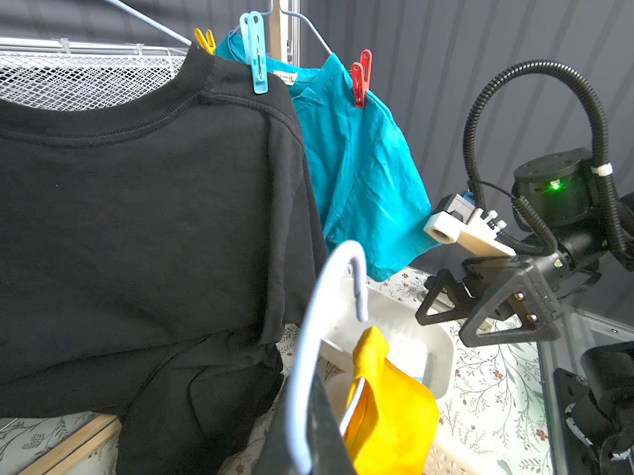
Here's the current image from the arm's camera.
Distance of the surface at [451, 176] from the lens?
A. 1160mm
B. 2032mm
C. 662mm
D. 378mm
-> C
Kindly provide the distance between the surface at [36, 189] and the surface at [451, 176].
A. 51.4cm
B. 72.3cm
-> B
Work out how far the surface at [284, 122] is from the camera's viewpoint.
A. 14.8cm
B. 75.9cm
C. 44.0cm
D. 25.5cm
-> D
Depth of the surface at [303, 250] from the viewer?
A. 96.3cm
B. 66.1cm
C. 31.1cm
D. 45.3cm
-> C
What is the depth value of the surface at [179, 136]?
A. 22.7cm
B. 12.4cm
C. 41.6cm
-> A
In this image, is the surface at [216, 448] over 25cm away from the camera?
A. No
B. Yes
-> B
